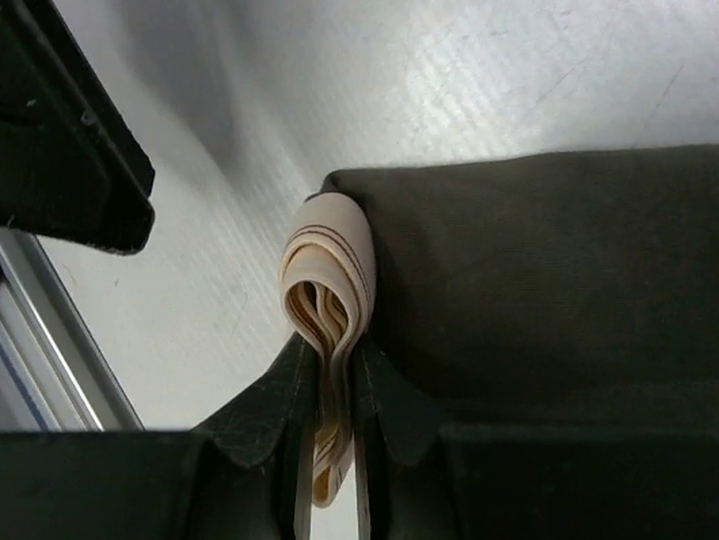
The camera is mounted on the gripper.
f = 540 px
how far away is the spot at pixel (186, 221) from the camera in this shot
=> ~199 millimetres
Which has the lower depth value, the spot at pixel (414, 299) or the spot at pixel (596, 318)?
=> the spot at pixel (596, 318)
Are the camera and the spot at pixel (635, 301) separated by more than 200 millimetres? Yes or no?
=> no
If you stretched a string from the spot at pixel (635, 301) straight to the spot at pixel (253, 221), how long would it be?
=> ~117 millimetres
